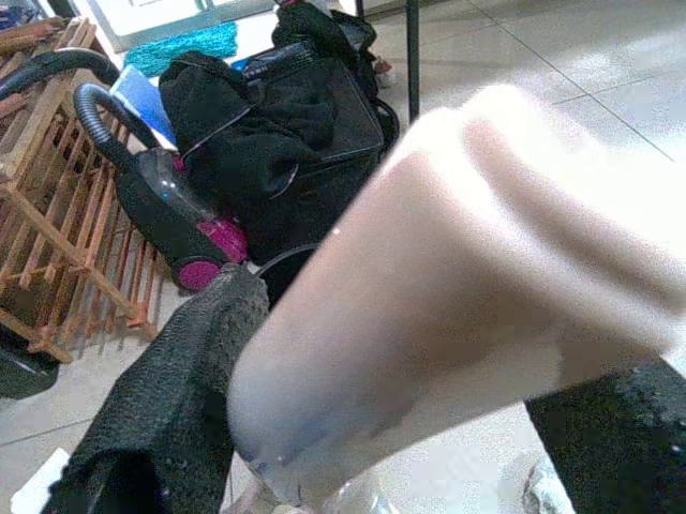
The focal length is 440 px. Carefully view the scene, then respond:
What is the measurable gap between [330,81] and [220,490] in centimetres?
107.7

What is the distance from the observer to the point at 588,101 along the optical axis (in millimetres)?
1181

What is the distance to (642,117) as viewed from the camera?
3.620ft

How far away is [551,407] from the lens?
0.073 metres

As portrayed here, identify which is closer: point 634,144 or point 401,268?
point 401,268

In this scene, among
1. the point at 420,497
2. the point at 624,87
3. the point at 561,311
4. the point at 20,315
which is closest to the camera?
the point at 561,311

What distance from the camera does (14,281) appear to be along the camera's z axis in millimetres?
755

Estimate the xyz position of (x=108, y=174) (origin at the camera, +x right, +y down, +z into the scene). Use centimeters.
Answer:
(-48.5, -16.4, 89.4)

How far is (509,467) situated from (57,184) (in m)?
1.023

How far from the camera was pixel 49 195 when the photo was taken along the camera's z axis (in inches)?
35.17

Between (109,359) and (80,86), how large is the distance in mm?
553

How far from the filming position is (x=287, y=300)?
65 millimetres

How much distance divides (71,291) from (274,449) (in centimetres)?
114.8

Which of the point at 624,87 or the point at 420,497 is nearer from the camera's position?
the point at 420,497

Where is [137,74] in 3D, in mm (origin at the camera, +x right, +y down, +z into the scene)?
(-492, -429, 1034)

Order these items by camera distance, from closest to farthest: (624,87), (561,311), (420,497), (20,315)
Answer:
(561,311), (420,497), (20,315), (624,87)

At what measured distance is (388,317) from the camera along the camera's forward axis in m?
0.061

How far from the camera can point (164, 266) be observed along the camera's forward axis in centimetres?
104.7

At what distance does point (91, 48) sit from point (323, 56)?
533mm

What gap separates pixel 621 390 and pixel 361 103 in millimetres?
971

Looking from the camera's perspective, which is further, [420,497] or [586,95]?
[586,95]

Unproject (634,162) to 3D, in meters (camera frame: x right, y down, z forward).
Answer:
(0.684, -0.215, 1.015)

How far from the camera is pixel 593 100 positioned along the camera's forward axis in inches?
46.49
